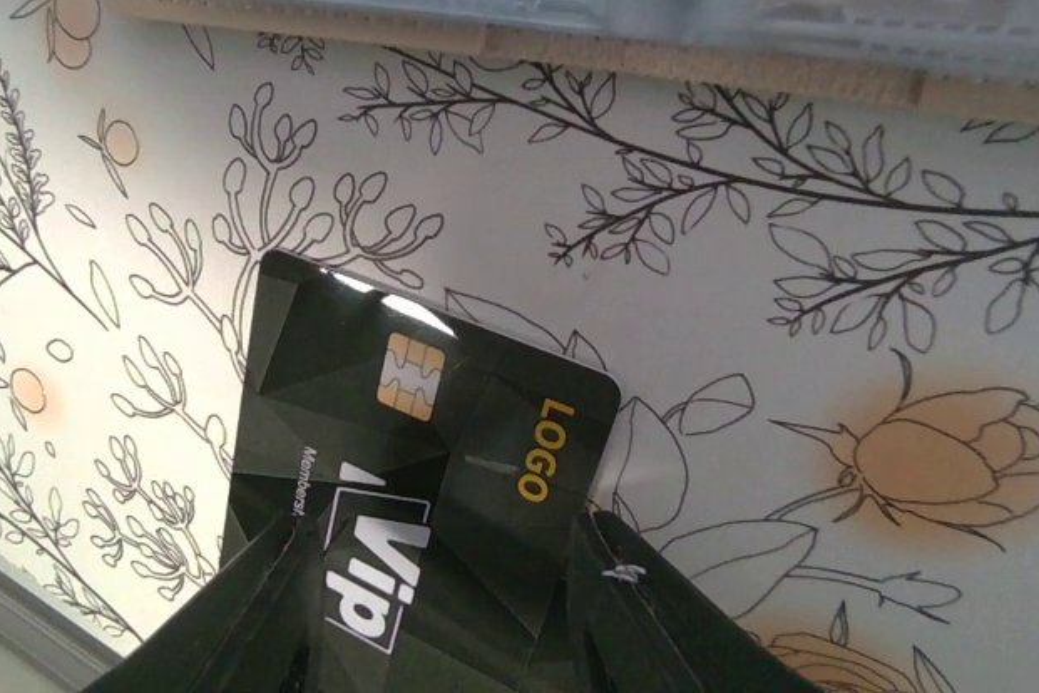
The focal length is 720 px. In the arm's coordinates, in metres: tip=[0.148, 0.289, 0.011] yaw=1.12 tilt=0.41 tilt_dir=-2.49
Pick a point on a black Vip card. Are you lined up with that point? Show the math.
Black Vip card: pixel (425, 429)
Spot straight below the gripper: (474, 525)
Gap right in the picture ≈ -0.007 m
Gap up in the picture ≈ 0.013 m
Picture right, in the arm's axes = (cos(yaw), sin(yaw)) = (cos(1.12), sin(1.12)) = (0.436, 0.900)
Picture up, in the arm's axes = (-sin(yaw), cos(yaw)) = (-0.900, 0.436)
Move = gap right * picture right + gap up * picture up = -0.007 * (0.436, 0.900) + 0.013 * (-0.900, 0.436) = (-0.015, -0.001) m
Goal = tip + move = (0.148, 0.289) + (-0.015, -0.001) = (0.133, 0.288) m
Distance to move = sqrt((-0.015)^2 + (-0.001)^2) = 0.015 m
Lined up (within 0.02 m)? 0.015 < 0.02, so yes
